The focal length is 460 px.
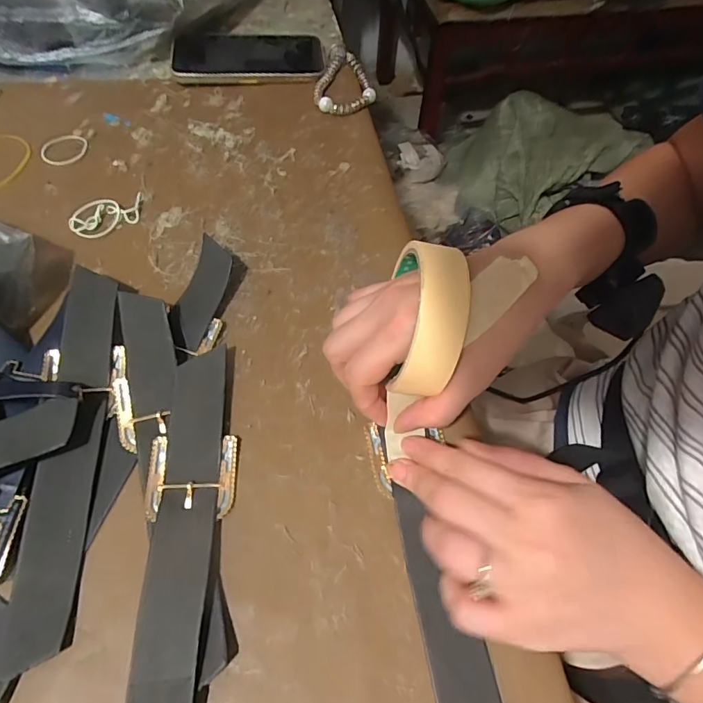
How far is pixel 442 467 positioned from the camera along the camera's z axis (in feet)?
0.819

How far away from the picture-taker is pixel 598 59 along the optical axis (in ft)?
4.204

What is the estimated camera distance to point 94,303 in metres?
0.312

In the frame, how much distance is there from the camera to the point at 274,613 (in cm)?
24.6

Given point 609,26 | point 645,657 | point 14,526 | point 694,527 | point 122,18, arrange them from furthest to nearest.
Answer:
1. point 609,26
2. point 122,18
3. point 694,527
4. point 14,526
5. point 645,657

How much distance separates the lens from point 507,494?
225mm

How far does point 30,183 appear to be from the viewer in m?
0.394

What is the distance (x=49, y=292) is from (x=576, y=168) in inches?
43.84

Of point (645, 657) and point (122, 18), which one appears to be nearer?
point (645, 657)

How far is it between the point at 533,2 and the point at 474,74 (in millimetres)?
199

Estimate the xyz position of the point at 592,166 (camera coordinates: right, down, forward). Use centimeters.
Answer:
(58.1, -44.9, 109.5)

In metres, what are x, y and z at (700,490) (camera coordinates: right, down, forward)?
(0.215, 0.085, 0.288)

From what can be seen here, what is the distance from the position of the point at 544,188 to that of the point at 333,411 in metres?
0.987

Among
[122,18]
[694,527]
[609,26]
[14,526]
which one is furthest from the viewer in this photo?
[609,26]

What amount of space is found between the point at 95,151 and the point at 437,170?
38.61 inches

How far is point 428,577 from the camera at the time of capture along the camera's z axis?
0.250 m

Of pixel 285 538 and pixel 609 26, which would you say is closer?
pixel 285 538

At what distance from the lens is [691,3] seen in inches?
44.52

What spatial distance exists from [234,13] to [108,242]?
366mm

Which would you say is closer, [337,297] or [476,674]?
[476,674]

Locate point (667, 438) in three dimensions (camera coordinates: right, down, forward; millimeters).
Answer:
(206, 56, 303)

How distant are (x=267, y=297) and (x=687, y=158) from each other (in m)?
0.323

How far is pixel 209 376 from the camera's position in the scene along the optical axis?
0.978ft
